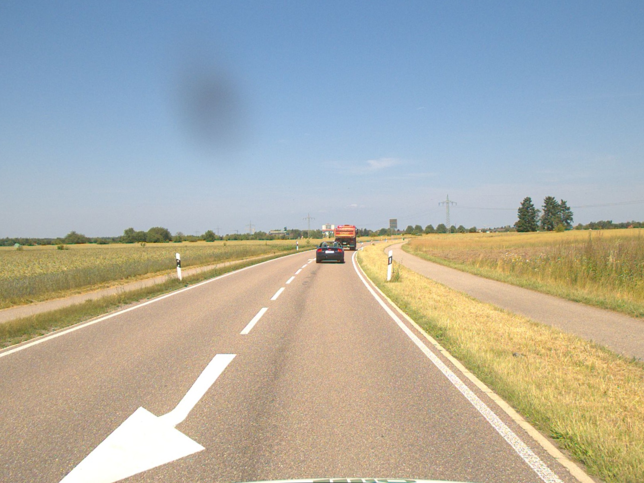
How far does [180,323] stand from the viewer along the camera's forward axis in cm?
1177

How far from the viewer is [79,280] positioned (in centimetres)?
2998

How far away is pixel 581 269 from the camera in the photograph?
21838mm

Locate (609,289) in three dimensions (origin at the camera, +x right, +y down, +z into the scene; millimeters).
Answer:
(8610, 1375, 19388)

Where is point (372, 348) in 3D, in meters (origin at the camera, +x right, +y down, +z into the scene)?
(0.71, 1.42, 9.09)

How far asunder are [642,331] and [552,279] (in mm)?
11892

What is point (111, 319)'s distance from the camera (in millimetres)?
12204

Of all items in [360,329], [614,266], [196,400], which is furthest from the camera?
[614,266]

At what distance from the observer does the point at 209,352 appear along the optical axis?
8688 mm

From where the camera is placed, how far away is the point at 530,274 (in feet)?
89.6

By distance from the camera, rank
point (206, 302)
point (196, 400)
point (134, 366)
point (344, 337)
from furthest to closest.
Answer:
point (206, 302)
point (344, 337)
point (134, 366)
point (196, 400)

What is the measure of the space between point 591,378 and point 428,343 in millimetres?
2851

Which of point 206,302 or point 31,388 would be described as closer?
point 31,388

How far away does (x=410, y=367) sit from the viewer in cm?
780

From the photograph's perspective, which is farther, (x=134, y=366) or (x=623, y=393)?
(x=134, y=366)

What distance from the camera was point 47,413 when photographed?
18.6ft

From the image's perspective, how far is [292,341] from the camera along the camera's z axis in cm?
975

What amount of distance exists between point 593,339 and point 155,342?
6.95 metres

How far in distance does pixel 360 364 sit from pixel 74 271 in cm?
2482

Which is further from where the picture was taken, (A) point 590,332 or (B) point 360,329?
(A) point 590,332

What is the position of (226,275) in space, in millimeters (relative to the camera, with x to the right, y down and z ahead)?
(-3936, 1323, 26661)

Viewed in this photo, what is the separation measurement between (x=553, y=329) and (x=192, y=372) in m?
7.34

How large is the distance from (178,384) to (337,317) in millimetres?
6082
